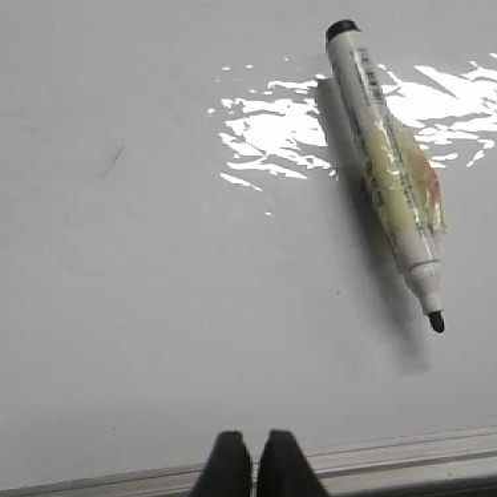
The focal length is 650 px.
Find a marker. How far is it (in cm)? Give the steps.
Pixel: (400, 178)
Endpoints: (334, 24), (440, 277)
Span in the image = √((440 - 334)² + (277 - 24)²) = 274 px
True span ≈ 11.0 cm
Distance = focal length × true span / span in the image = 650 × 11.0 / 274 = 26.1 cm
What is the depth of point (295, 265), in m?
0.261
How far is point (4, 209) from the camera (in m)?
0.263
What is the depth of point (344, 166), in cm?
27.3
